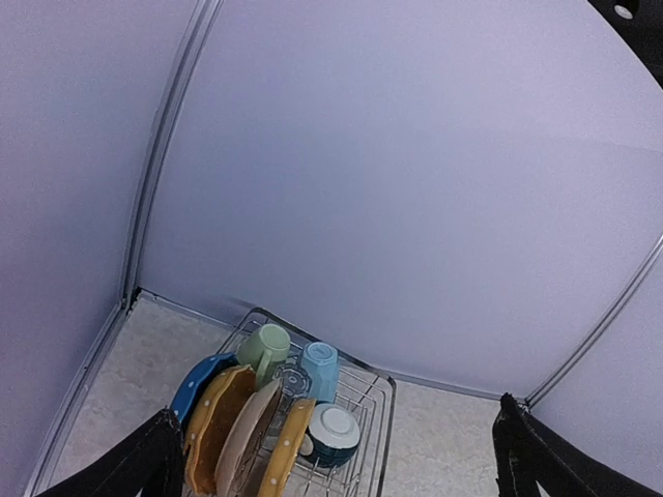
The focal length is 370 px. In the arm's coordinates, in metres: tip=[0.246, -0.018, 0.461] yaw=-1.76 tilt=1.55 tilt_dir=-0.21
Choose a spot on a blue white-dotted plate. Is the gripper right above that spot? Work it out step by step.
Blue white-dotted plate: pixel (190, 392)
Spot straight below the gripper: below the picture
Offset right in the picture ≈ -0.047 m
Offset up in the picture ≈ 0.187 m
Picture right, in the arm's axes = (cos(yaw), sin(yaw)) = (cos(-1.76), sin(-1.76)) = (-0.188, -0.982)
Picture up, in the arm's axes = (-sin(yaw), cos(yaw)) = (0.982, -0.188)
Move = offset right × picture right + offset up × picture up = -0.047 × (-0.188, -0.982) + 0.187 × (0.982, -0.188) = (0.192, 0.011) m
Goal = tip + move = (0.246, -0.018) + (0.192, 0.011) = (0.438, -0.007) m
Distance to move = √(0.192² + 0.011²) = 0.192 m
Lined up (within 0.02 m)? 0.192 ≥ 0.02, so no
